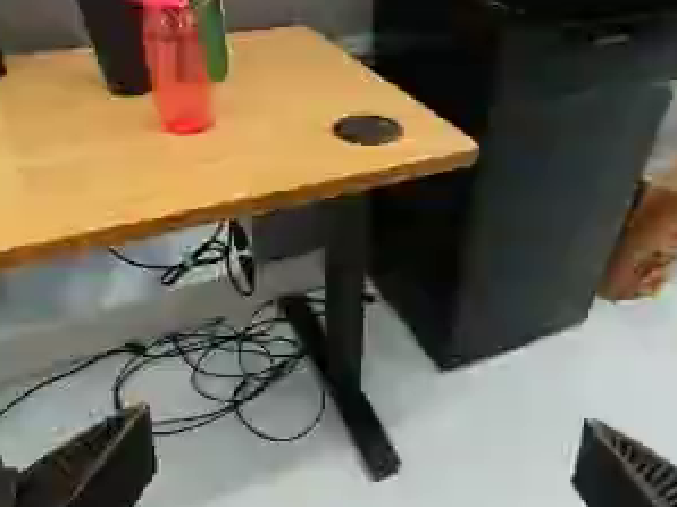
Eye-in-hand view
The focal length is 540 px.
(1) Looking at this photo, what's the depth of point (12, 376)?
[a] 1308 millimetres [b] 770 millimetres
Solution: [a] 1308 millimetres
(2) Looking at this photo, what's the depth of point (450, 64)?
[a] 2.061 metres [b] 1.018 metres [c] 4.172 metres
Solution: [b] 1.018 metres
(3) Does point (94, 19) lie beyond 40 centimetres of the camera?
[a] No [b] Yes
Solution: [b] Yes
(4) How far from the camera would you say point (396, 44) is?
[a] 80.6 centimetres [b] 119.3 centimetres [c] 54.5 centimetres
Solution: [b] 119.3 centimetres
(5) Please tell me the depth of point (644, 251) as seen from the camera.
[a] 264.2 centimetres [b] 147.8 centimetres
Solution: [b] 147.8 centimetres
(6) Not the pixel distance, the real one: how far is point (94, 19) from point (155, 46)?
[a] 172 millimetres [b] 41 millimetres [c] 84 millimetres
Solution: [a] 172 millimetres
